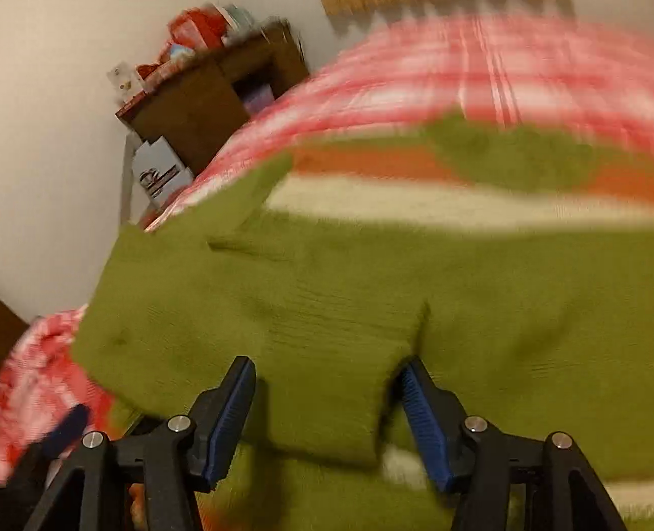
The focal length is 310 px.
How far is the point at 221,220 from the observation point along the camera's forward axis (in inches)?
8.85

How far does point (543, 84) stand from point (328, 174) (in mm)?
269

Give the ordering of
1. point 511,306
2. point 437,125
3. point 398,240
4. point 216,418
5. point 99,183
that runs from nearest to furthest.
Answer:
point 216,418
point 511,306
point 398,240
point 437,125
point 99,183

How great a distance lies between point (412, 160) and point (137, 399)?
0.766ft

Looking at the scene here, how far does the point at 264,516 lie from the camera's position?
0.095 metres

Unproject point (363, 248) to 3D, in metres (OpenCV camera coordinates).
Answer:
(0.019, -0.009, 0.164)

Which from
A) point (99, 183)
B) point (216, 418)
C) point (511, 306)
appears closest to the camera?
point (216, 418)

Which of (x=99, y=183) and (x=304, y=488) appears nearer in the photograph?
(x=304, y=488)

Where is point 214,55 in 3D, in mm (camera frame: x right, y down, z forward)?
(-609, -1166, 1358)

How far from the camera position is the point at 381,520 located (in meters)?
0.083

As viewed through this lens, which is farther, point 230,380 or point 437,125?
point 437,125

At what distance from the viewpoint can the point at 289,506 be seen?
0.096 m

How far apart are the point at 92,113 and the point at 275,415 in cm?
203.8

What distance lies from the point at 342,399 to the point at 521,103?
28.4 cm

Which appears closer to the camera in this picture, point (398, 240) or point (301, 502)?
point (301, 502)

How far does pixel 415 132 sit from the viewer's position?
8.98 inches

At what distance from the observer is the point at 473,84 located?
0.274m

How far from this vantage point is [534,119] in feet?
0.636

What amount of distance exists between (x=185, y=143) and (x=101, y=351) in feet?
5.387

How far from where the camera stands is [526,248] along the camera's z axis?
13.2 cm

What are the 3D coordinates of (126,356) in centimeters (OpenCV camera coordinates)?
(-12.9, 5.7, 16.5)

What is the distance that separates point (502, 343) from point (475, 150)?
143 millimetres

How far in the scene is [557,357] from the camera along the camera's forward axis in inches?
3.72
